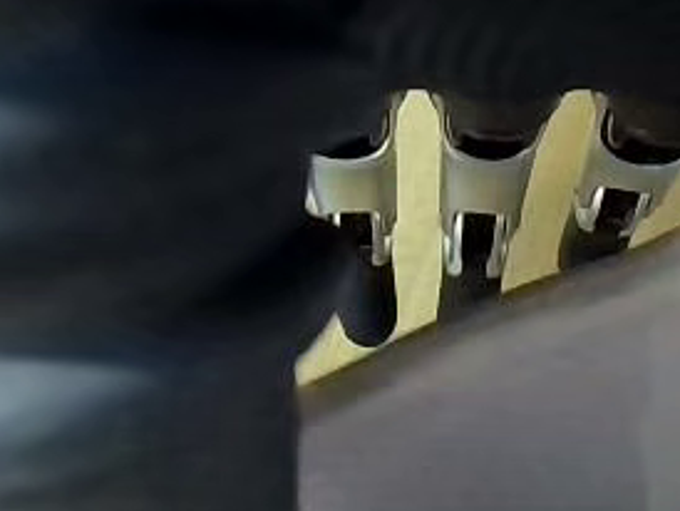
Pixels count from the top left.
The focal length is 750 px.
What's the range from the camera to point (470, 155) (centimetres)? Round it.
12 cm

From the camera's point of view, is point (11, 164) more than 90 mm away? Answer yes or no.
No

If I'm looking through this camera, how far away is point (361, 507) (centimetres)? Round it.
12 cm

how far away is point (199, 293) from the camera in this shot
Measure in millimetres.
54 mm

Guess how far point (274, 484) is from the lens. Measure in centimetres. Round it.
6 cm

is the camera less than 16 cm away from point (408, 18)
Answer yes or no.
Yes

